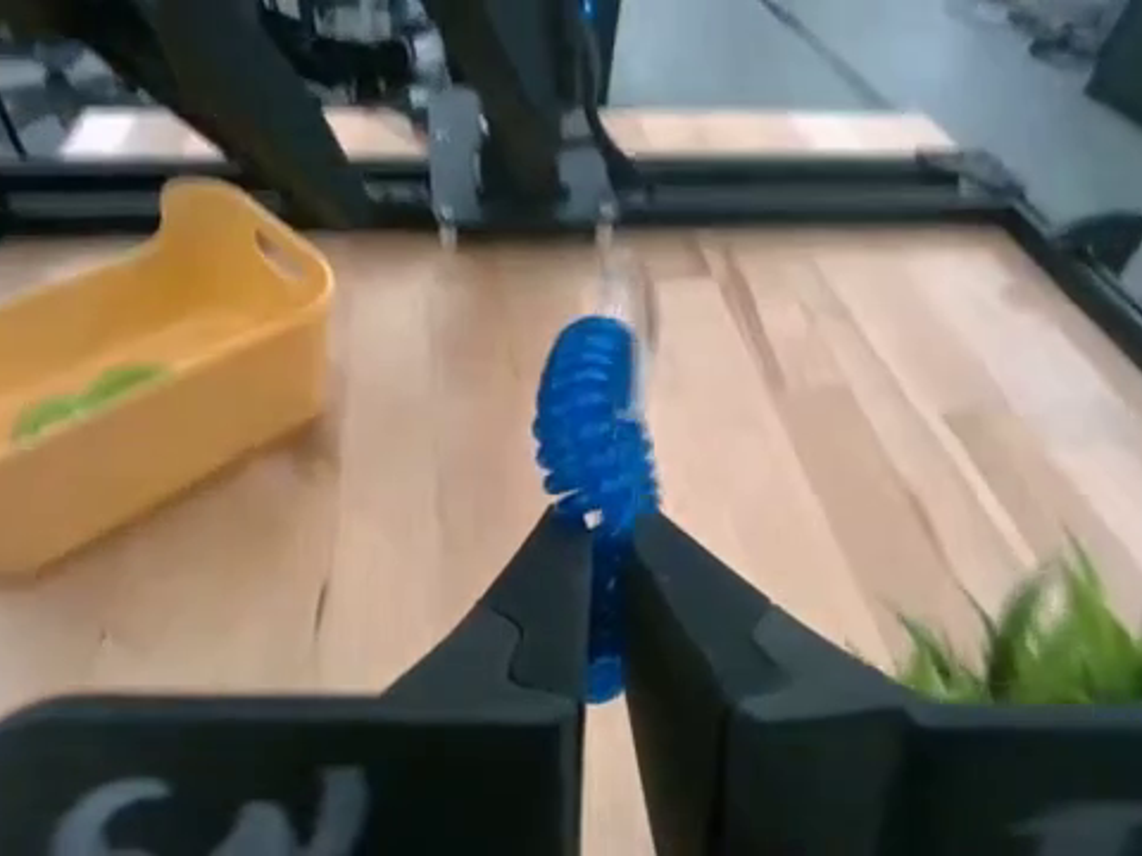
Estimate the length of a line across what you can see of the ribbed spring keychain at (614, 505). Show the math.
Actual size ≈ 1.4 cm
Edge pixels: (559, 514), (658, 498)
Size in the image = sqrt((658 - 559)^2 + (514 - 498)^2) = 100 px
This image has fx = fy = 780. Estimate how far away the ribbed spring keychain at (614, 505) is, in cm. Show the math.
Depth = focal length * actual size / size in the image = 780 * 1.4 / 100 = 10.9 cm
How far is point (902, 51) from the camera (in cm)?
282.6
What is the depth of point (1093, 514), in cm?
38.7
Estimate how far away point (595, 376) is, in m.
0.109
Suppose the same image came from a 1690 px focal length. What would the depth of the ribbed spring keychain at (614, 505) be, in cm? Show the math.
Depth = focal length * actual size / size in the image = 1690 * 1.4 / 100 = 23.7 cm
